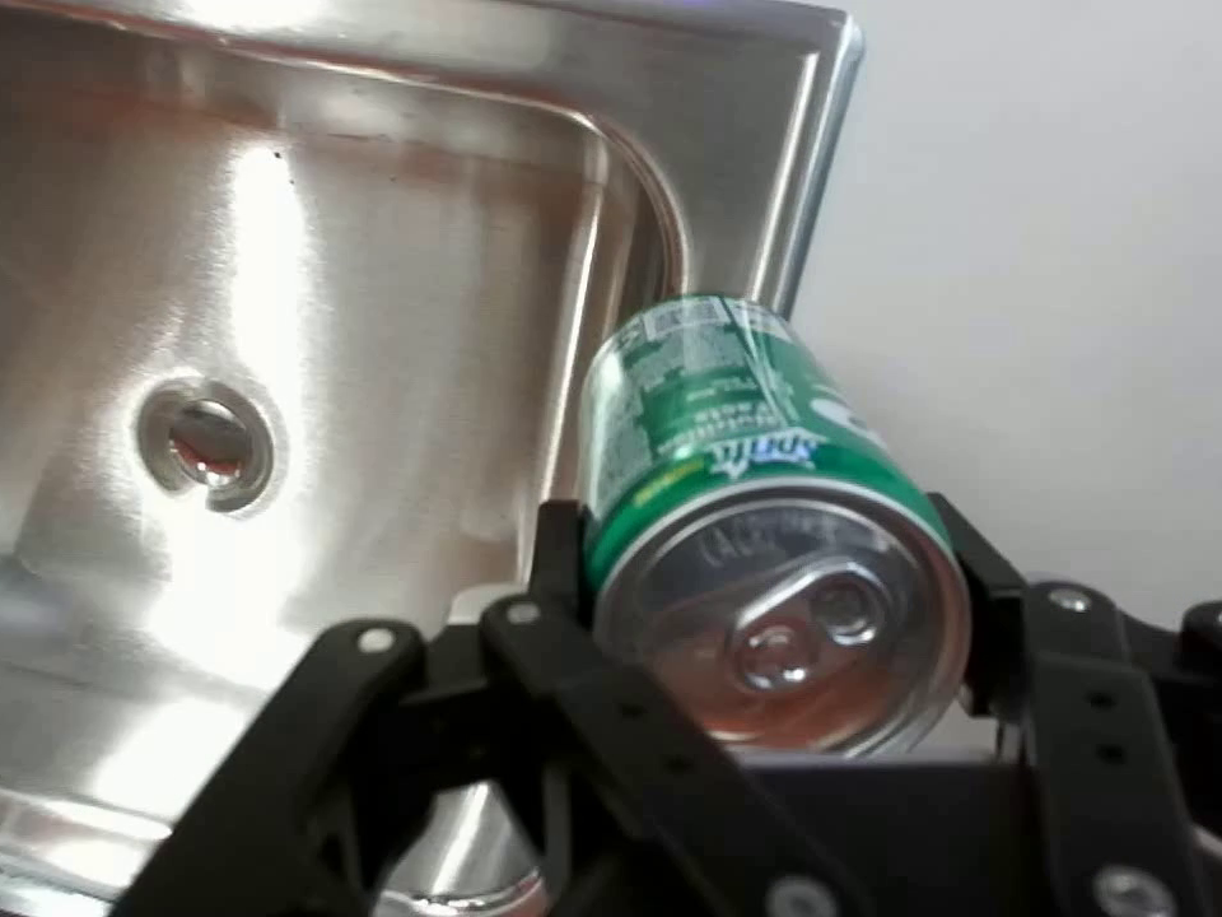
Give your best guess for how wide the drain at [201, 431] is. [centimeters]
6.4 cm
Which has the lower depth value, the green Sprite can or the drain at [201, 431]?
The green Sprite can
